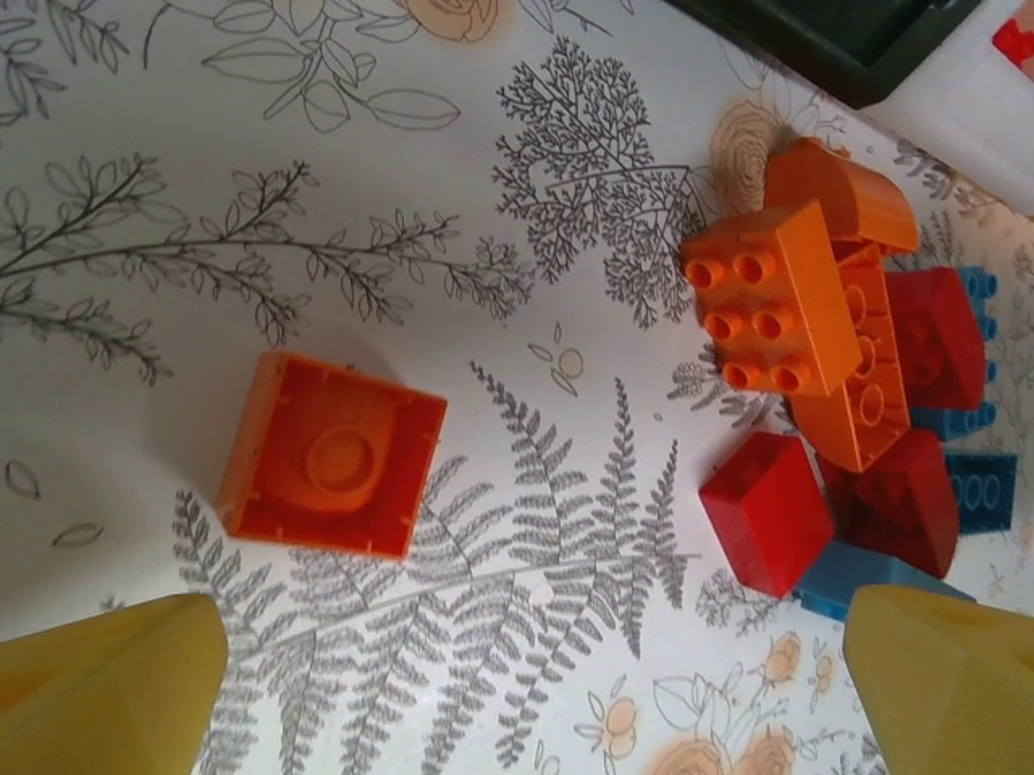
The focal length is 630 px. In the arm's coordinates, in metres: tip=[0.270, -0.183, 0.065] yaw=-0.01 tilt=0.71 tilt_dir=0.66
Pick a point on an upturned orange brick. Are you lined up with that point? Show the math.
Upturned orange brick: at (332, 456)
Where the gripper would land, going straight down: (401, 543)
Offset right in the image ≈ -0.019 m
Offset up in the image ≈ 0.023 m
Image right, in the arm's axes = (cos(yaw), sin(yaw)) = (cos(-0.01), sin(-0.01)) = (1.000, -0.010)
Image up, in the arm's axes = (-sin(yaw), cos(yaw)) = (0.010, 1.000)
Move = offset right · image right + offset up · image up = -0.019 · (1.000, -0.010) + 0.023 · (0.010, 1.000) = (-0.019, 0.023) m
New position = tip + move = (0.270, -0.183) + (-0.019, 0.023) = (0.251, -0.160) m
Distance to move = √((-0.019)² + 0.023²) = 0.030 m
Lined up (within 0.02 m)? 0.030 ≥ 0.02, so no
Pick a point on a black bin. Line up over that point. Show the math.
Black bin: at (840, 41)
Where the gripper would land, going straight down: (401, 543)
Offset right in the image ≈ 0.103 m
Offset up in the image ≈ 0.118 m
Image right, in the arm's axes = (cos(yaw), sin(yaw)) = (cos(-0.01), sin(-0.01)) = (1.000, -0.010)
Image up, in the arm's axes = (-sin(yaw), cos(yaw)) = (0.010, 1.000)
Move = offset right · image right + offset up · image up = 0.103 · (1.000, -0.010) + 0.118 · (0.010, 1.000) = (0.104, 0.117) m
New position = tip + move = (0.270, -0.183) + (0.104, 0.117) = (0.374, -0.066) m
Distance to move = √(0.104² + 0.117²) = 0.157 m
Lined up to begin with (within 0.02 m)? 0.157 ≥ 0.02, so no
